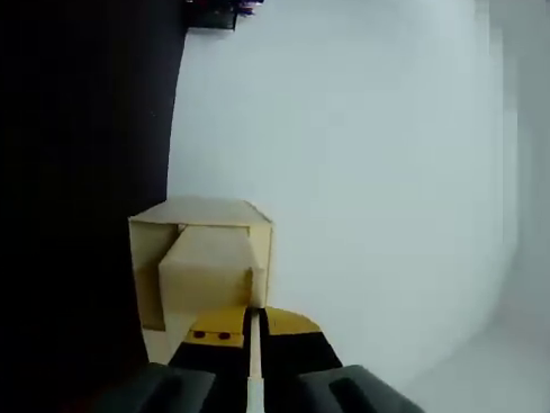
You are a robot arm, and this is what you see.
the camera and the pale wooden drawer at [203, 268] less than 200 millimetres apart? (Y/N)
Y
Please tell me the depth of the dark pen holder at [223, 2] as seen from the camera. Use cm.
30 centimetres
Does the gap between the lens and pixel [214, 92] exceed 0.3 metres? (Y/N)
Y
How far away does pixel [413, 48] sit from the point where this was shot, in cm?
50 centimetres
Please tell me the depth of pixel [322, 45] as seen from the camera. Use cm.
44 centimetres
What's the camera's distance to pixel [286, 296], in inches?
19 inches
